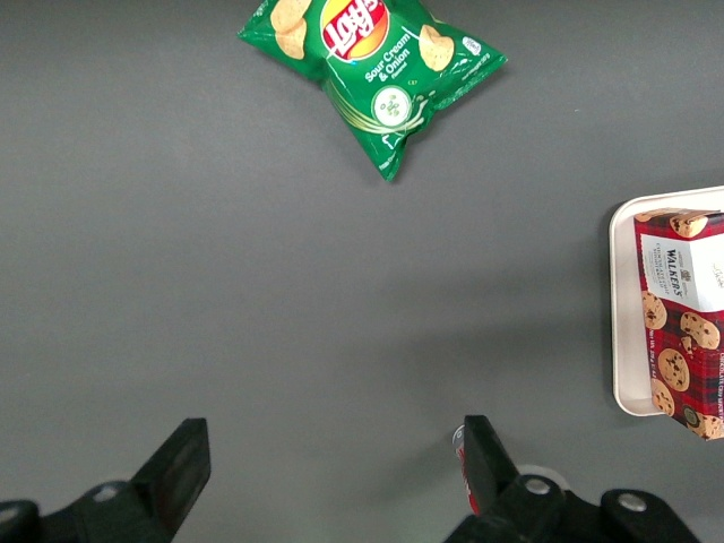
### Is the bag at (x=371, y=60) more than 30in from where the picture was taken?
no

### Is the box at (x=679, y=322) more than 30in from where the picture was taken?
no

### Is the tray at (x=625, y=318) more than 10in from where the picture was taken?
yes

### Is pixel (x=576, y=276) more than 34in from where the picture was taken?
no

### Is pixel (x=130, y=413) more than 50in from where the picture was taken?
no

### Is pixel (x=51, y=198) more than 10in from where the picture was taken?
yes

